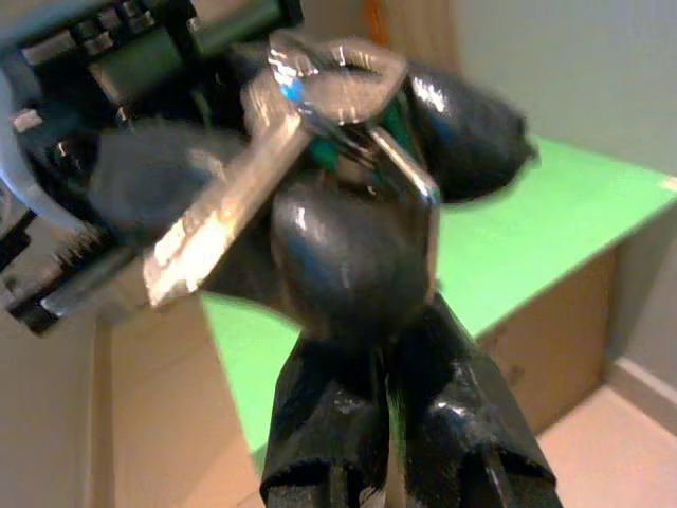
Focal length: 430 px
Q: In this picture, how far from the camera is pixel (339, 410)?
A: Pixel (339, 410) appears at a camera distance of 60 millimetres.
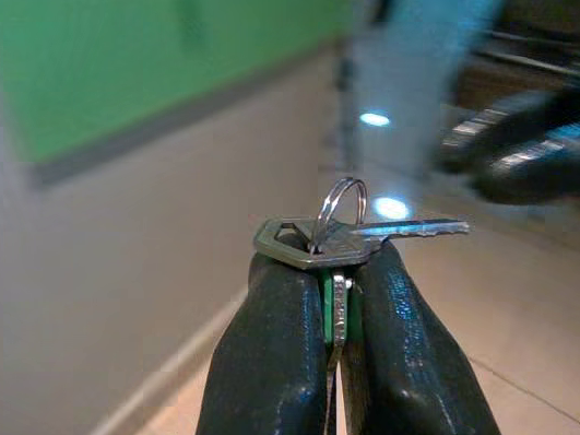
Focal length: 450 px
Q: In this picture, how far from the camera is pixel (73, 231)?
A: Pixel (73, 231) appears at a camera distance of 514 millimetres.
